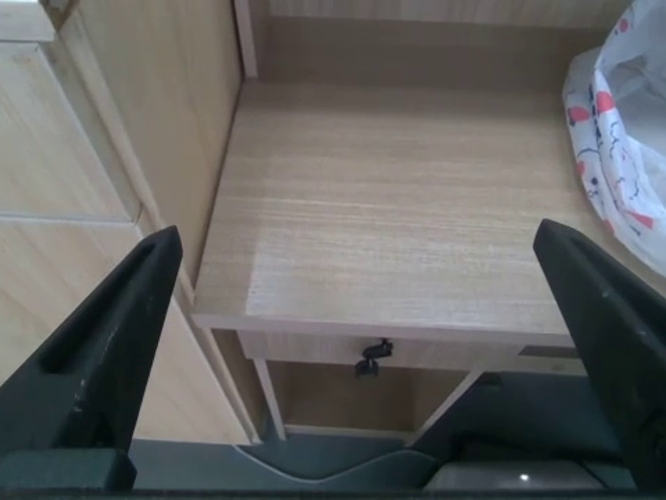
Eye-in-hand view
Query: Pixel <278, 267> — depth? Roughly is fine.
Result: Depth: 16 in.
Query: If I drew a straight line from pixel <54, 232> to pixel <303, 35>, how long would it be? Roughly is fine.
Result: About 17 in.
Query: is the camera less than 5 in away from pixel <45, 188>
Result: No.
